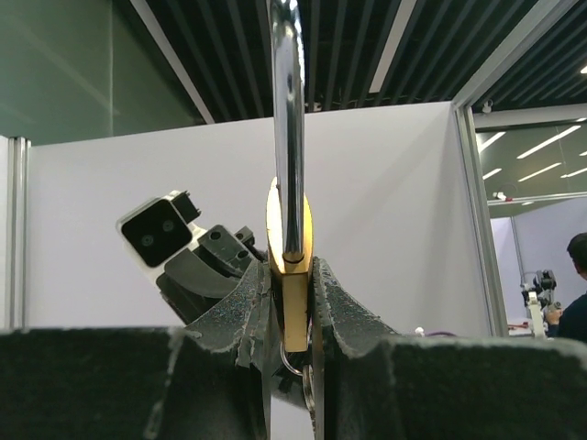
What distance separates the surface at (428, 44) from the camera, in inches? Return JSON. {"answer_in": 97.9}
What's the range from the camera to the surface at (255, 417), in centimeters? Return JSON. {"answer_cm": 7.8}
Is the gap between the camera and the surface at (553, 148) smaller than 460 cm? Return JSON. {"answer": true}
